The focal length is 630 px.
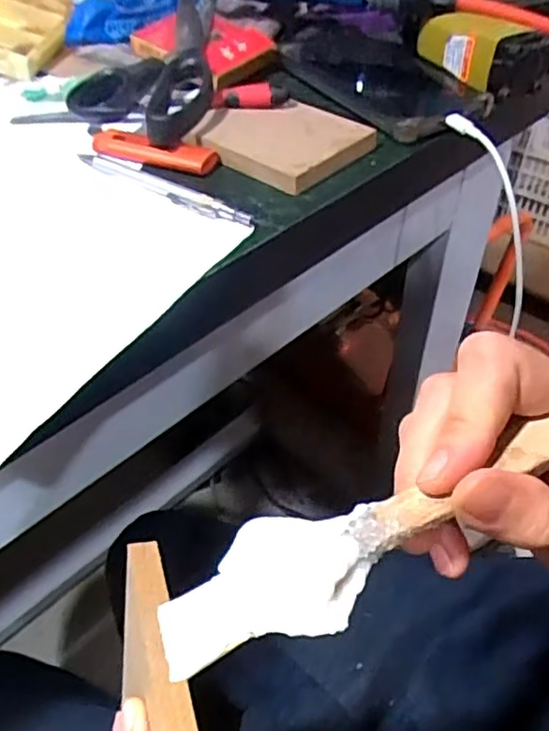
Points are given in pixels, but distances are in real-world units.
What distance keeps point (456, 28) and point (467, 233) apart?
36.9 cm

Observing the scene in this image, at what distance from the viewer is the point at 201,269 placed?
39.1 centimetres

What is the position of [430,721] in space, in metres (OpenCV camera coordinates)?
(0.089, 0.203, 0.345)

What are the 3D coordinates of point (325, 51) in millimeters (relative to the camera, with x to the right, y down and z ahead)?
(42, -261, 551)

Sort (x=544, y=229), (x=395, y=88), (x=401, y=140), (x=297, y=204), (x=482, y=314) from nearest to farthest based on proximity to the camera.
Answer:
1. (x=297, y=204)
2. (x=401, y=140)
3. (x=395, y=88)
4. (x=482, y=314)
5. (x=544, y=229)

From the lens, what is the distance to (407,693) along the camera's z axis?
0.358 m

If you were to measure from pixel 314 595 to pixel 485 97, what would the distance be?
384mm

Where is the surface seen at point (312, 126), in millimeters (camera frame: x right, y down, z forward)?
(24, -154, 423)

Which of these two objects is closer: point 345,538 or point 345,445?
point 345,538

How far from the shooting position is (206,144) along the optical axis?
1.339 feet

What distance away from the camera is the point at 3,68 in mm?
501

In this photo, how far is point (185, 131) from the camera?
421 mm

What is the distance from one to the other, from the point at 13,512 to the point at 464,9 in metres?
0.467

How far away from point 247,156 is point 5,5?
0.295 meters

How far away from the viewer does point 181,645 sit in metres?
0.175

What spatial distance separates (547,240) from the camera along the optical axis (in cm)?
136.1

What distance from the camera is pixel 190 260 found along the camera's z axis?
0.392 meters

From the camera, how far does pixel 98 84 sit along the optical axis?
439 millimetres

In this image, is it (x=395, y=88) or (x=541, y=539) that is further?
(x=395, y=88)

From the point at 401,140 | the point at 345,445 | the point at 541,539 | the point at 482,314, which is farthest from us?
the point at 345,445

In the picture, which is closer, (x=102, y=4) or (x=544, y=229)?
(x=102, y=4)

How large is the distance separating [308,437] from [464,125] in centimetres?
62.9

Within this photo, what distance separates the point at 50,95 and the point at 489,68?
0.321m
